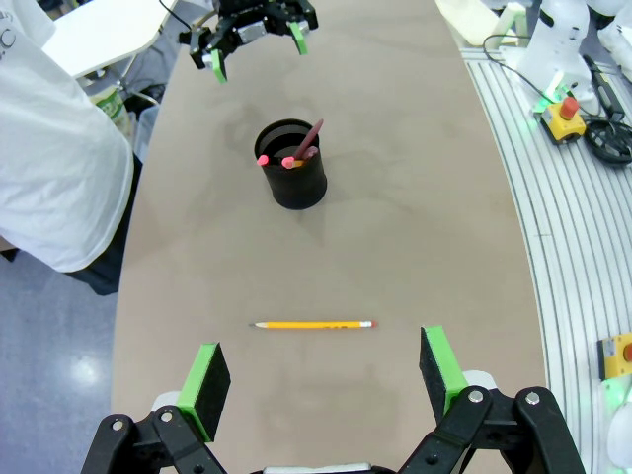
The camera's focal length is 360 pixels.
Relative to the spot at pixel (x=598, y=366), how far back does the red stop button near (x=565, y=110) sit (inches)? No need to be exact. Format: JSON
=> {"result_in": 4}
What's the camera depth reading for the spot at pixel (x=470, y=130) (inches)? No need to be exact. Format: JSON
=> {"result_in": 21}
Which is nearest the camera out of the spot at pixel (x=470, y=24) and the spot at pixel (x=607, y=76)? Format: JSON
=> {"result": "spot at pixel (x=607, y=76)"}
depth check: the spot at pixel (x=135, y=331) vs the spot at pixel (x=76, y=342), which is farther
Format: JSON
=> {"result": "spot at pixel (x=76, y=342)"}
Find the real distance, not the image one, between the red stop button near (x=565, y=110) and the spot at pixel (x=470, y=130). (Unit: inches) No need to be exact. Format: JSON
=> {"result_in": 11}
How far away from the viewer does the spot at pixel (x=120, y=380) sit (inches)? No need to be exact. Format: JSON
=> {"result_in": 18}
